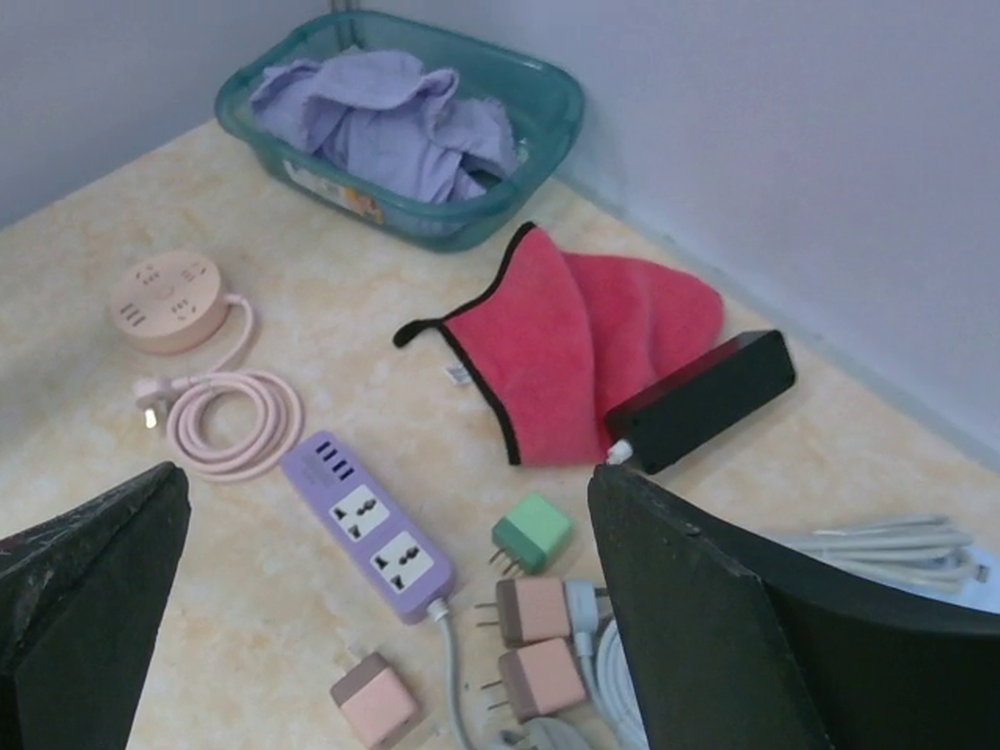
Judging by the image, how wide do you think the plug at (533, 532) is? Approximately 4.3 cm
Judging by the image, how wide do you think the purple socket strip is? Approximately 4.8 cm
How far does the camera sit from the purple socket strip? Approximately 47.2 cm
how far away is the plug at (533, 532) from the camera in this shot Approximately 48.0 cm
